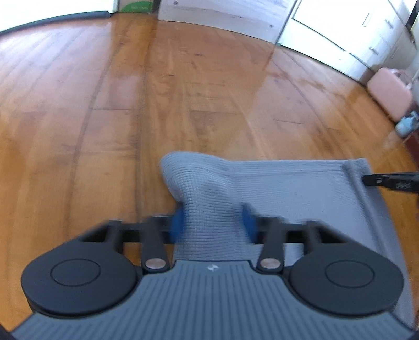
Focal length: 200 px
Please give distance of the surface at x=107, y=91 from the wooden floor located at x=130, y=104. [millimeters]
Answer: 43mm.
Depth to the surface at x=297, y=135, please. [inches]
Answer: 10in.
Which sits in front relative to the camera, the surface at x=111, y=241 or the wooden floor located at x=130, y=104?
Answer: The surface at x=111, y=241.
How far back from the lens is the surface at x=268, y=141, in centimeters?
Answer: 23cm.
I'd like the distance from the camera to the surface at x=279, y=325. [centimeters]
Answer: 4cm.
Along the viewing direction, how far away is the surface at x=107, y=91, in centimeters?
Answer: 20cm.
